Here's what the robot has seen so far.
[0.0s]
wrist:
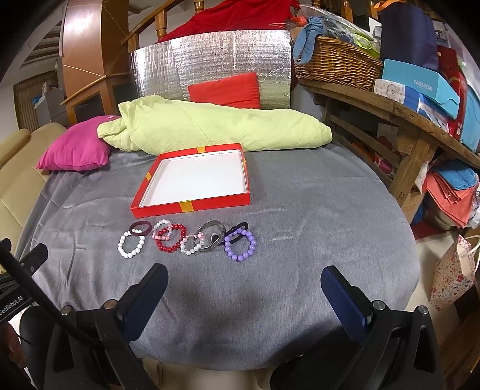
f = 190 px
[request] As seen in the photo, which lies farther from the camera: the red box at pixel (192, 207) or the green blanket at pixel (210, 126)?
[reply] the green blanket
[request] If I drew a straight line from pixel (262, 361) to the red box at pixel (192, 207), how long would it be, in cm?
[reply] 30.6 cm
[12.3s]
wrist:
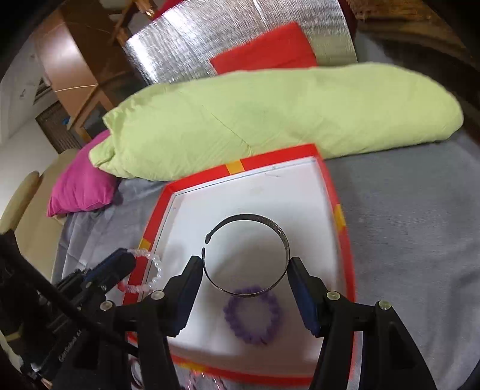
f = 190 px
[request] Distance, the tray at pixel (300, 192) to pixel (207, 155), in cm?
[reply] 16.4 cm
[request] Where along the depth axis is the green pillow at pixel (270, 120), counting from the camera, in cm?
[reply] 23.8 cm
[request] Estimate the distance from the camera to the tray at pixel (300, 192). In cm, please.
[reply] 22.1 cm
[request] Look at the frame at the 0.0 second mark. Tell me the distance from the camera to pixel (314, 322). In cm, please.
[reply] 21.0 cm
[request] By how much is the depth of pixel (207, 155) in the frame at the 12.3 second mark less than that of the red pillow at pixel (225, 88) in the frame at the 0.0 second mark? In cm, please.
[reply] 59.0 cm
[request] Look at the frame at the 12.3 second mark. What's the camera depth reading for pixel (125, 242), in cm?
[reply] 33.0 cm
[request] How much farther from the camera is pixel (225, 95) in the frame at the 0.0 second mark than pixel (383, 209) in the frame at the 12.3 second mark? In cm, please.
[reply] 73.1 cm
